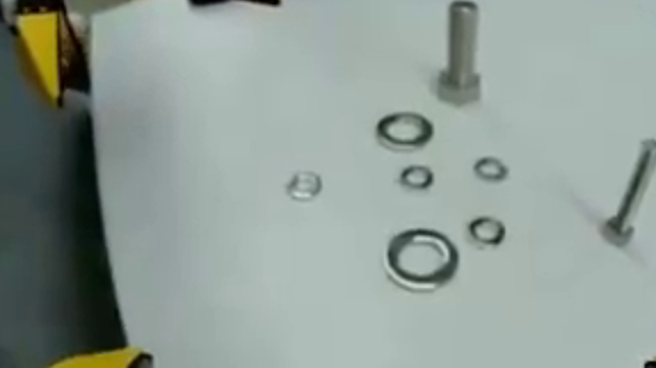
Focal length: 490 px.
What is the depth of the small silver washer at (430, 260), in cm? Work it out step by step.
Real span ≈ 3.4 cm
Endpoints: (387, 260), (458, 260)
Span in pixels = 458 − 387 = 71 px
Depth = focal length × real span / span in pixels = 490 × 3.4 / 71 = 23.5 cm
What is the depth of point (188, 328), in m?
0.198
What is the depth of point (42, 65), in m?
0.191
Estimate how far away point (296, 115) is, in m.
0.321
